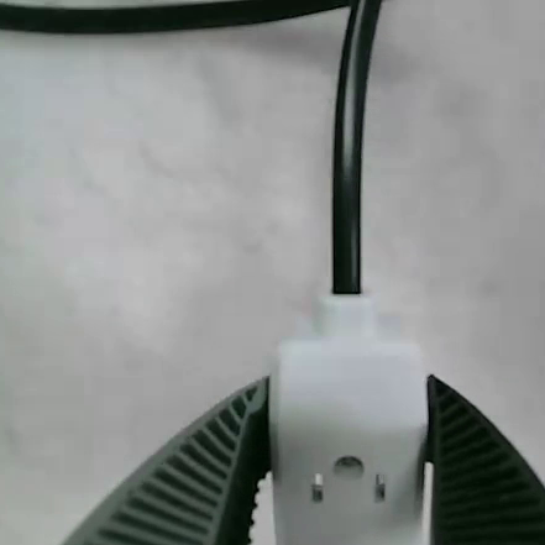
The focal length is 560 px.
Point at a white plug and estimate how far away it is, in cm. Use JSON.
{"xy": [347, 389], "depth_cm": 10.9}
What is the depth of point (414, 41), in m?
0.109
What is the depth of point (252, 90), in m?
0.112
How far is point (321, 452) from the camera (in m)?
0.110
